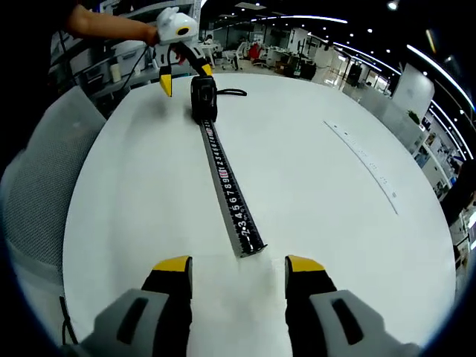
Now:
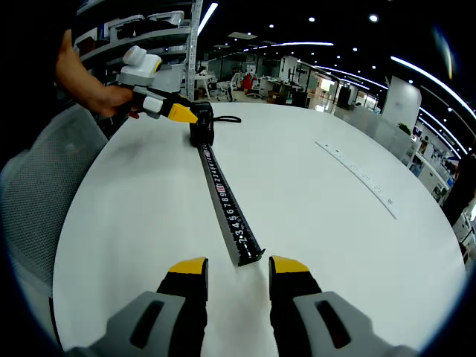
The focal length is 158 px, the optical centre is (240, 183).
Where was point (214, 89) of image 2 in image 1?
[219, 58]
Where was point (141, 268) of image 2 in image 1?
[145, 260]
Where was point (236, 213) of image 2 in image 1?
[239, 202]
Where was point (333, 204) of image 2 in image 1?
[339, 195]
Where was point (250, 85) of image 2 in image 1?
[257, 54]
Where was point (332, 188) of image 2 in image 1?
[338, 176]
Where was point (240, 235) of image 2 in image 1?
[243, 226]
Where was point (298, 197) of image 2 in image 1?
[304, 184]
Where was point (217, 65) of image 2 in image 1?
[223, 33]
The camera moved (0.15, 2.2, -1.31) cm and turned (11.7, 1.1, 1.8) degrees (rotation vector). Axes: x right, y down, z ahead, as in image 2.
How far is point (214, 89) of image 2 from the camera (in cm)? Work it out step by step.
Same point in image 1: (219, 58)
Lens distortion: too large to triangulate
Depth ≈ 417.9 cm
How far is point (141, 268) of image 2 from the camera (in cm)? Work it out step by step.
Same point in image 1: (145, 260)
Lens distortion: too large to triangulate
Depth ≈ 12.1 cm
